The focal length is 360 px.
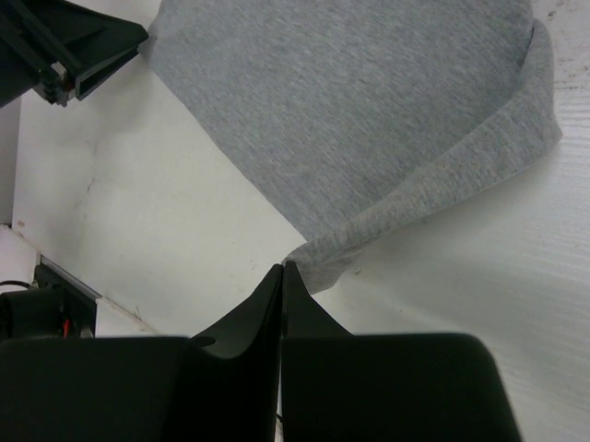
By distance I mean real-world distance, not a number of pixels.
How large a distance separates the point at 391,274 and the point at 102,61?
295mm

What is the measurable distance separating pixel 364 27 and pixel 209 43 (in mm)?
145

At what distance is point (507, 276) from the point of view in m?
0.17

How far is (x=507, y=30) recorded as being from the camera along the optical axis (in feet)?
0.55

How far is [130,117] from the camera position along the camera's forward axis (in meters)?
0.38

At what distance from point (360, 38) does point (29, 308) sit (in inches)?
17.57

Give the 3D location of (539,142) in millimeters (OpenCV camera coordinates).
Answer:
(106, -36, 156)

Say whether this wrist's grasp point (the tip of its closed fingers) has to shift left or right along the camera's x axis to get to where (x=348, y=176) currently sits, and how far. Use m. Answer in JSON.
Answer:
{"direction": "right", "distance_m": 0.036}

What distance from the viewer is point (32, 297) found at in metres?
0.42

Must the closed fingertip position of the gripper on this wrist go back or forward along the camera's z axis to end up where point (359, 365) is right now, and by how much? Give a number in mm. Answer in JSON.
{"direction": "back", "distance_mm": 117}

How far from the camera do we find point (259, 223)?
263mm

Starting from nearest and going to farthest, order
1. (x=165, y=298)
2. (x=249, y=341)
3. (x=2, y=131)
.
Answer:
(x=249, y=341), (x=165, y=298), (x=2, y=131)

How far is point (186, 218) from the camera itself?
0.32 m

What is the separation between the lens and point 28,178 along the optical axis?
0.56 metres

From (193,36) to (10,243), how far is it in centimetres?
52.6

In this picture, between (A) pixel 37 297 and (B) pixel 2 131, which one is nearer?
(A) pixel 37 297

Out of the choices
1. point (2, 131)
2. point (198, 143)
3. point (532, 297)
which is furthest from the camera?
point (2, 131)

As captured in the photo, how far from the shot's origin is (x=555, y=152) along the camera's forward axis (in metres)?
0.16

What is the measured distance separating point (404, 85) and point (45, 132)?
0.54 metres

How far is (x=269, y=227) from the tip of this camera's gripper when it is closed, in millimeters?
111

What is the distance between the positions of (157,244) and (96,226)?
128 mm

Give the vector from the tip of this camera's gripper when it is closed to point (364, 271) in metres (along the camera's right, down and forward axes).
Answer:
(0.045, 0.008, 0.063)

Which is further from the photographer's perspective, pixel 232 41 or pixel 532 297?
pixel 232 41

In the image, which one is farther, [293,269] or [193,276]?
[193,276]

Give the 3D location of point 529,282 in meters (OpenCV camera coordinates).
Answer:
(0.106, 0.026, 0.163)

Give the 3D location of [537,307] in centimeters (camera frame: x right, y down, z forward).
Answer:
(10.8, 3.7, 16.1)

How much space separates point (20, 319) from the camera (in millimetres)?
401
